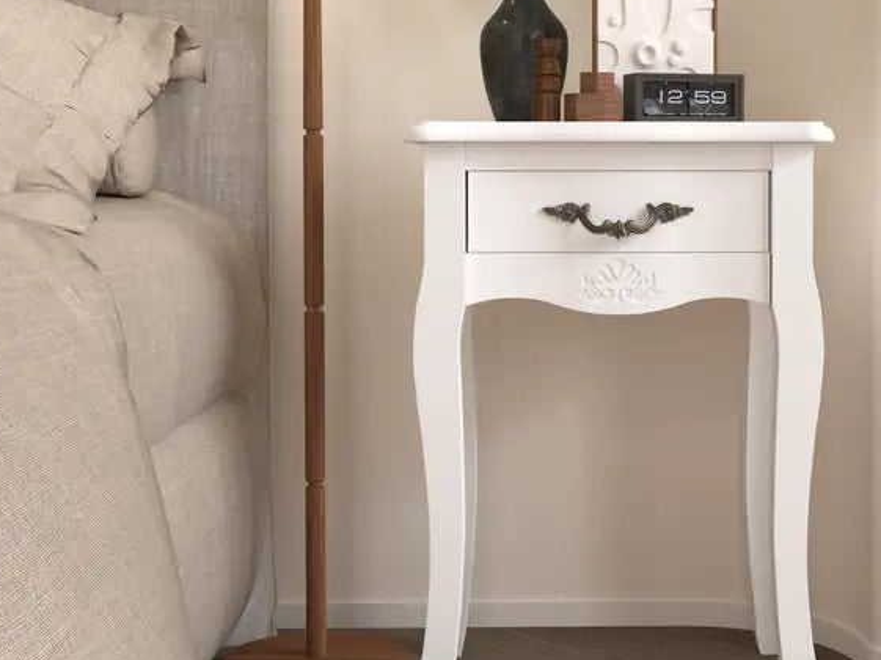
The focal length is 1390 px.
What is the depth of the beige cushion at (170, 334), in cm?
172.0
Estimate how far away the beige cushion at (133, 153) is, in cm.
192.1
